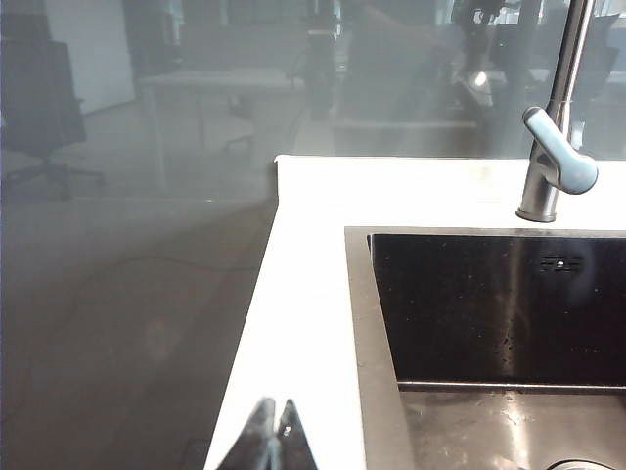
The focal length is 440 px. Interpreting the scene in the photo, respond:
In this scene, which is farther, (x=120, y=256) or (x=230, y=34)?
(x=120, y=256)

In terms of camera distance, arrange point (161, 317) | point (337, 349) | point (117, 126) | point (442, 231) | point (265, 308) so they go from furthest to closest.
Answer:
point (161, 317) > point (117, 126) > point (442, 231) > point (265, 308) > point (337, 349)

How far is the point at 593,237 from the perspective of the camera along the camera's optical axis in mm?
495

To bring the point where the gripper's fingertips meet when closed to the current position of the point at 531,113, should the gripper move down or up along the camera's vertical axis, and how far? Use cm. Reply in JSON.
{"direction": "up", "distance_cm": 16.5}

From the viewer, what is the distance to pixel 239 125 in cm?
60.1

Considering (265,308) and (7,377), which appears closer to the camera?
(265,308)

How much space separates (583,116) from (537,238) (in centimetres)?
22.8

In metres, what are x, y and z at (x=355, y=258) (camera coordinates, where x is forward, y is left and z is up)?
(0.433, -0.033, -0.022)

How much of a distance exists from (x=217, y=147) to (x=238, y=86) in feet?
0.281

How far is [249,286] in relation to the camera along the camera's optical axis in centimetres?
68.7

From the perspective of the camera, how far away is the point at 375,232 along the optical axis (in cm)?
49.8

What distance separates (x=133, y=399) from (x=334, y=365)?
0.607 m

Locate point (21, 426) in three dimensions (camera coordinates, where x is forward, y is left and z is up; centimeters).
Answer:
(77.4, 52.4, -33.2)

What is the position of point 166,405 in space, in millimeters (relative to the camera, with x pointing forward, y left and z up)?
(766, 265, -291)

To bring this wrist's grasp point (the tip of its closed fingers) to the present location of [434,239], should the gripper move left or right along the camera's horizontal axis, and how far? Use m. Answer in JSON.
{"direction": "right", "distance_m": 0.136}

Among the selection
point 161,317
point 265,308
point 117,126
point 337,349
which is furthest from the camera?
point 161,317

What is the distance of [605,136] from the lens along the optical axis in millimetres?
614

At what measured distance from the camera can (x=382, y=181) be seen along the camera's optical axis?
63.0 cm

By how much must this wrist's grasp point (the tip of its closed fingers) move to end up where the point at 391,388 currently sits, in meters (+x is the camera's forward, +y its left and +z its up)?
(0.170, -0.051, -0.053)

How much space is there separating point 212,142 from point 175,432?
518 millimetres

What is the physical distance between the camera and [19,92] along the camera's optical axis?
0.578m

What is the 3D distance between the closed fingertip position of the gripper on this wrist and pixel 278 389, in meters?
0.182

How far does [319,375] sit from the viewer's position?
28.0cm

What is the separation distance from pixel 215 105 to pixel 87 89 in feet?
0.540

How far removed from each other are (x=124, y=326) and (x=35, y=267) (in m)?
0.155

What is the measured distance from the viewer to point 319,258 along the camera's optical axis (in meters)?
0.438

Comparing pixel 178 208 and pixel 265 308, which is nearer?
pixel 265 308
